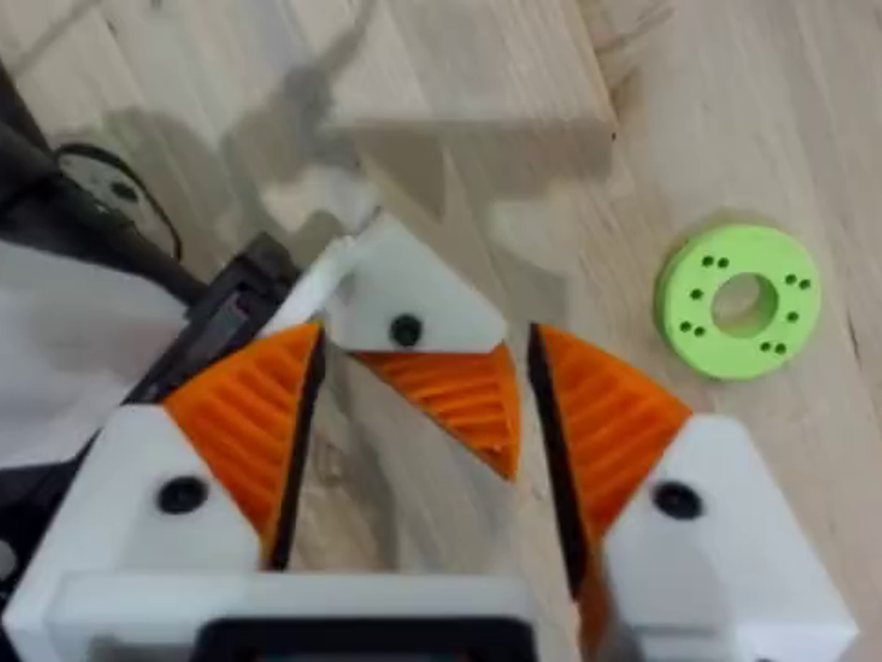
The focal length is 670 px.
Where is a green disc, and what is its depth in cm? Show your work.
Pixel: (741, 342)
Opposite edges: (656, 302), (820, 302)
Size in the image = 820 − 656 = 164 px
True size ≈ 9.1 cm
Depth = focal length × true size ÷ size in the image = 670 × 9.1 ÷ 164 = 37.2 cm
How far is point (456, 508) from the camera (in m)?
0.42
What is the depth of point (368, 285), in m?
0.20
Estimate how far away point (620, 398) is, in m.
0.15
